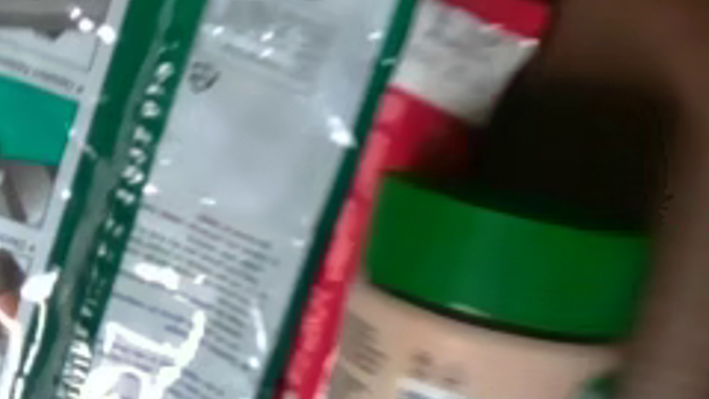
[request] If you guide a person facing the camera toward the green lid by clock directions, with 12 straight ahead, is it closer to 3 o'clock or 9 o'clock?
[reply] 9 o'clock.
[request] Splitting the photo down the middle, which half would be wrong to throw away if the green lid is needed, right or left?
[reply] Right.
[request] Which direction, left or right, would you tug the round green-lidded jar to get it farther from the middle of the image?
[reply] Right.
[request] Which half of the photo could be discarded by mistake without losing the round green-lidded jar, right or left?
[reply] Left.
